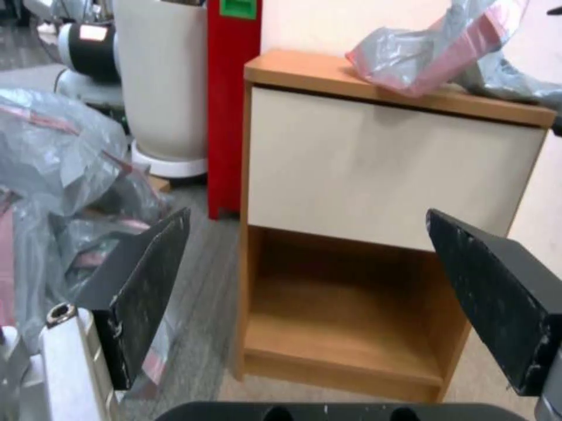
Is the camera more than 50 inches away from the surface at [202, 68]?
Nope
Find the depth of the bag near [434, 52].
Around 12.6 inches
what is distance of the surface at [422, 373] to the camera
Around 21.2 inches
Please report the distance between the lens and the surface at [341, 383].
Around 22.2 inches
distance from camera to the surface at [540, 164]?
Around 26.6 inches
